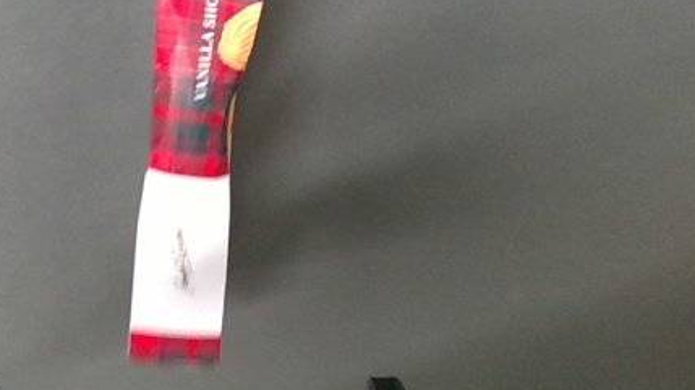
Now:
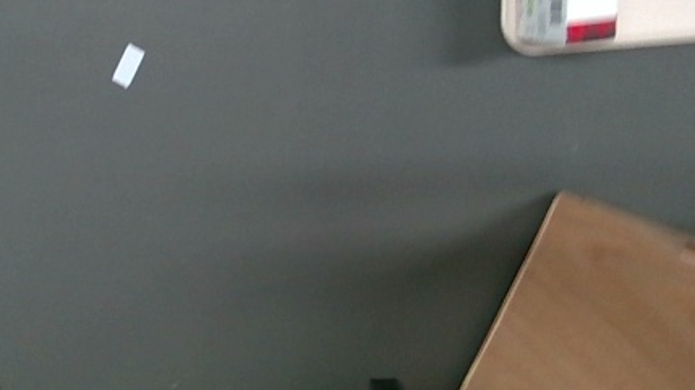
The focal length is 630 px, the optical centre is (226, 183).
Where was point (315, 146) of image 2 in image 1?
[553, 117]
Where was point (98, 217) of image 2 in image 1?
[230, 346]
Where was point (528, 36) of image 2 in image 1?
out of view
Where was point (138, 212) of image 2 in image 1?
[292, 317]
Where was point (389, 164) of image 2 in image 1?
[686, 104]
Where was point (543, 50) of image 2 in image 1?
out of view
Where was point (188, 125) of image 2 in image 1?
[335, 154]
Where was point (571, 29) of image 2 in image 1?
out of view
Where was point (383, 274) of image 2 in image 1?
out of view
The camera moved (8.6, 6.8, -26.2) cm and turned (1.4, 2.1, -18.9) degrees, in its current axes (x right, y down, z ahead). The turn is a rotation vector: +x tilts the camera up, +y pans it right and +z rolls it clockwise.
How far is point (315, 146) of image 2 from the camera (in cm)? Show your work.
Match in image 1: (553, 117)
Lens distortion: small
With the camera's turn undone = (553, 117) rotated by (-1.4, -2.1, 18.9) degrees = (526, 237)
Parallax in x = 526 − 315 = 211 px
Pixels from centre = 526 − 226 = 300 px
Depth = (focal length × move right − pixels from centre × move ahead) ÷ parallax = (630 × 8.6 − 300 × (-26.2)) ÷ 211 = (5418 − (-7860)) ÷ 211 = 13278 ÷ 211 = 62.9 cm
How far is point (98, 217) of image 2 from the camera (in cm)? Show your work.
Match in image 1: (230, 346)
Lens distortion: small
With the camera's turn undone = (230, 346) rotated by (-1.4, -2.1, 18.9) degrees = (151, 351)
Parallax in y = 351 − 217 = 134 px
Pixels from centre = 351 − 183 = 168 px
Depth = (focal length × move down − pixels from centre × move ahead) ÷ parallax = (630 × 6.8 − 168 × (-26.2)) ÷ 134 = (4284 − (-4401.6)) ÷ 134 = 8685.6 ÷ 134 = 64.8 cm
